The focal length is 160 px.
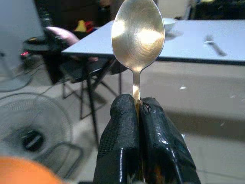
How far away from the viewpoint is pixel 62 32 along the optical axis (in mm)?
1008

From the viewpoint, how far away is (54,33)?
3.114ft

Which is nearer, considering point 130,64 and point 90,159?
point 130,64

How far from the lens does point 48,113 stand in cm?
76.9

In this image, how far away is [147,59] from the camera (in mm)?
122

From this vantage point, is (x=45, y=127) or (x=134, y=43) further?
(x=45, y=127)

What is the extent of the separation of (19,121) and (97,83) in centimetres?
39.2

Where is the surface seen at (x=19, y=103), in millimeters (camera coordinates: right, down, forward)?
(-466, 51, 694)

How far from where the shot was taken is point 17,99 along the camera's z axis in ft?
2.251

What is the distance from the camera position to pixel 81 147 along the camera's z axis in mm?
982

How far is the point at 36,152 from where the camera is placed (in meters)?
0.681

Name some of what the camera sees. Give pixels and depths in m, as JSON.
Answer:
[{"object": "spoon", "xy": [138, 34], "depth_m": 0.120}]

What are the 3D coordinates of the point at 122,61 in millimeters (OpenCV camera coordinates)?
(-1, -24, 126)

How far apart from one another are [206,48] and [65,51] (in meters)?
0.538

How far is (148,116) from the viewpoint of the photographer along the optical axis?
0.071 m

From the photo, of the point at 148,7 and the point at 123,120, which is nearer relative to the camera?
the point at 123,120

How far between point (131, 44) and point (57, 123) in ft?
2.580

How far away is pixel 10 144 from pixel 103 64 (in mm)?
707
